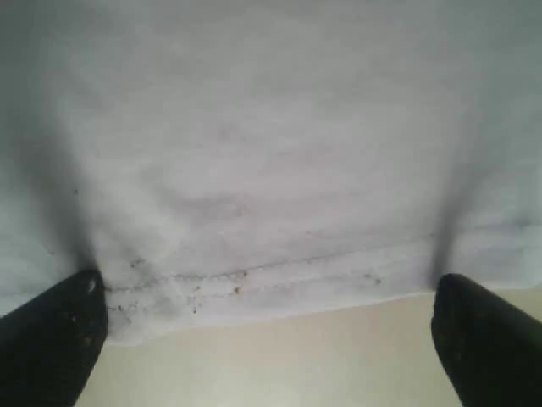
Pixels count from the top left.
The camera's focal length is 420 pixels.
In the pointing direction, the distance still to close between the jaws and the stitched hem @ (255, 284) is 15mm.
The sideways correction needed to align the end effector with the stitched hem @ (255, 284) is 4mm left.
